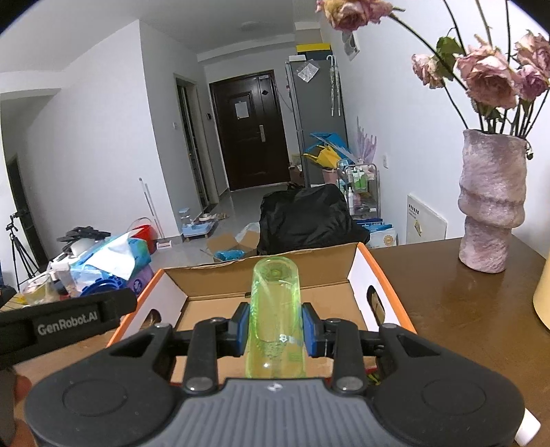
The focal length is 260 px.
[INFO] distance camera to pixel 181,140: 2.909 m
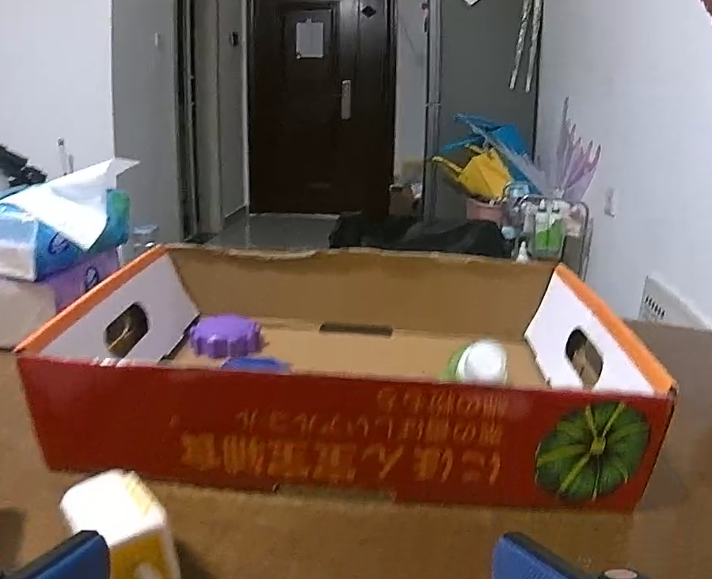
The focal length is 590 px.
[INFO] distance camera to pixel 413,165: 4.551 m
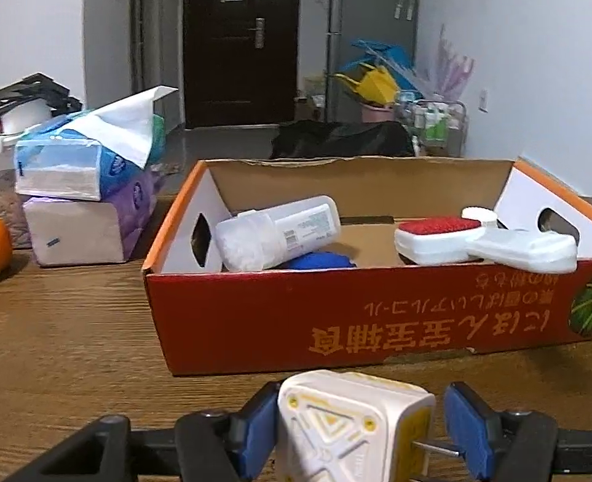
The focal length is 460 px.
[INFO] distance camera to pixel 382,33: 2.710 m
